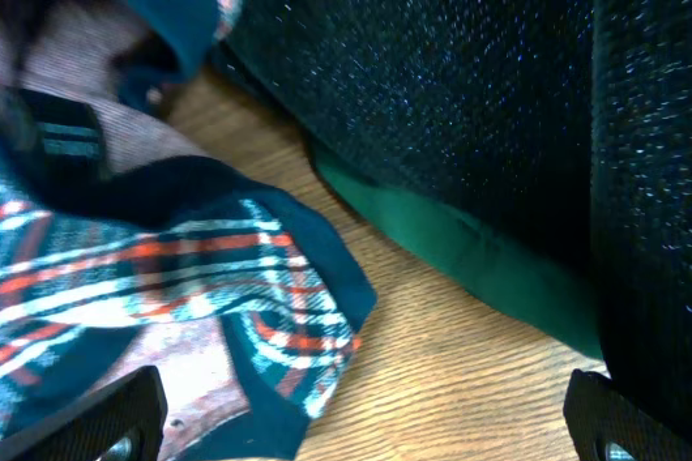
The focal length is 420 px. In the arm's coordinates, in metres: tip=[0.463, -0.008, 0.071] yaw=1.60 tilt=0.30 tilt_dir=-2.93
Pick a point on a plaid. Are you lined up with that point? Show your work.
Plaid: pixel (63, 273)
Spot straight below the gripper: (385, 292)
Gap right in the image: about -0.101 m
Gap up in the image: about 0.017 m
Image right, in the arm's axes = (cos(yaw), sin(yaw)) = (cos(1.60), sin(1.60)) = (-0.029, 1.000)
Image up, in the arm's axes = (-sin(yaw), cos(yaw)) = (-1.000, -0.029)
Move = gap right * image right + gap up * image up = -0.101 * (-0.029, 1.000) + 0.017 * (-1.000, -0.029) = (-0.014, -0.101) m
Target = tip + move = (0.463, -0.008) + (-0.014, -0.101) = (0.449, -0.109) m
Length of the move = sqrt((-0.014)^2 + (-0.101)^2) = 0.102 m
Lined up (within 0.02 m)? 0.102 >= 0.02, so no
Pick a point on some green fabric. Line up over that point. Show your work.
Green fabric: pixel (528, 287)
Spot straight below the gripper: (385, 292)
Gap right in the image: about 0.053 m
Gap up in the image: about 0.007 m
Image right, in the arm's axes = (cos(yaw), sin(yaw)) = (cos(1.60), sin(1.60)) = (-0.029, 1.000)
Image up, in the arm's axes = (-sin(yaw), cos(yaw)) = (-1.000, -0.029)
Move = gap right * image right + gap up * image up = 0.053 * (-0.029, 1.000) + 0.007 * (-1.000, -0.029) = (-0.009, 0.053) m
Target = tip + move = (0.463, -0.008) + (-0.009, 0.053) = (0.454, 0.045) m
Length of the move = sqrt((-0.009)^2 + 0.053^2) = 0.054 m
Already lined up (within 0.02 m)? 0.054 >= 0.02, so no
